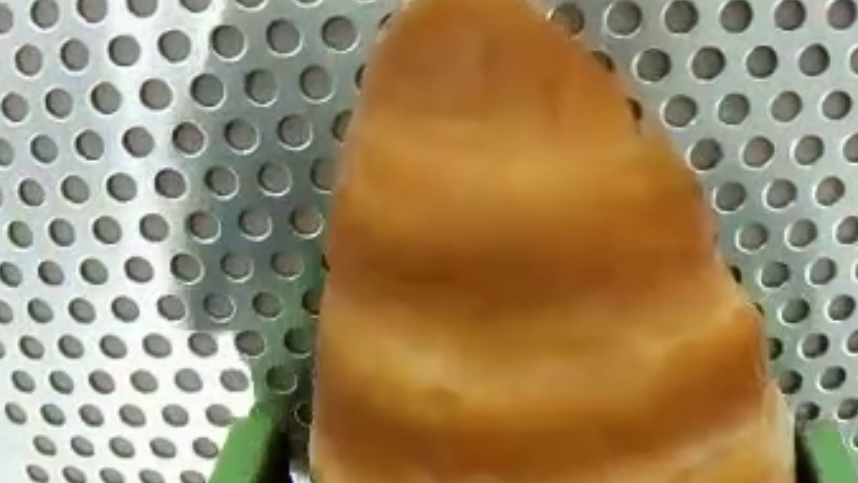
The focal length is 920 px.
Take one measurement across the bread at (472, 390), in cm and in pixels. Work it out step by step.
Real size: about 5.8 cm
Edge pixels: (313, 442), (748, 301)
Size in the image = sqrt((748 - 313)^2 + (442 - 301)^2) = 457 px
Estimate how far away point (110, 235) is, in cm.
13.5
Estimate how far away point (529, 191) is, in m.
0.101
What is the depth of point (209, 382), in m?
0.145
